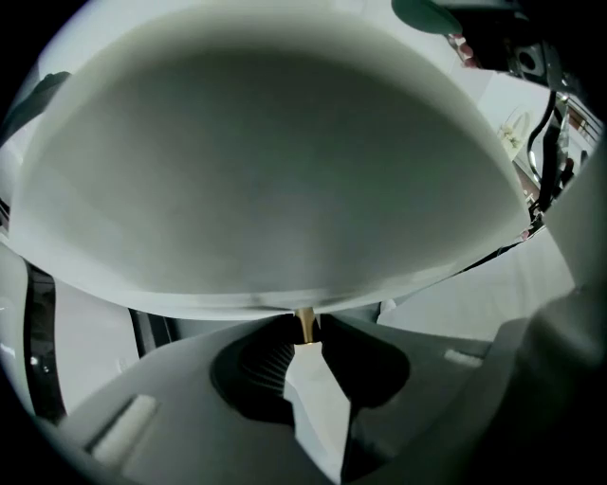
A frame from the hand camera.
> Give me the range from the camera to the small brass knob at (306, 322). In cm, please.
9.6cm
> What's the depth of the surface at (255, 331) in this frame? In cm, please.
6.4cm
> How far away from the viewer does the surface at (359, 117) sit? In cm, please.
2.7cm
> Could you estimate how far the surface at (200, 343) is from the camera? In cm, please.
4.9cm
